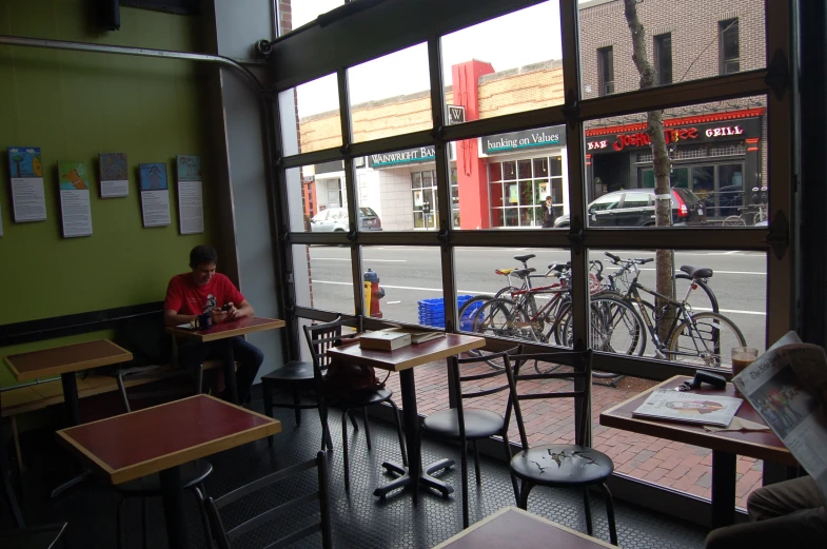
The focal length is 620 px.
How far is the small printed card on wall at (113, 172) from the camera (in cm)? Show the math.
Edge pixels: (112, 152), (114, 197)
Actual size ≈ 32.9 cm
Size in pixels = √((114 − 112)² + (197 − 152)²) = 45 px
Distance from the camera = focal length × actual size / size in pixels = 620 × 32.9 / 45 = 453.3 cm
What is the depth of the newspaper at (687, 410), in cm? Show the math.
Edge pixels: (642, 403), (735, 414)
Actual size ≈ 30.3 cm
Size in pixels = √((735 − 642)² + (414 − 403)²) = 94 px
Distance from the camera = focal length × actual size / size in pixels = 620 × 30.3 / 94 = 199.9 cm
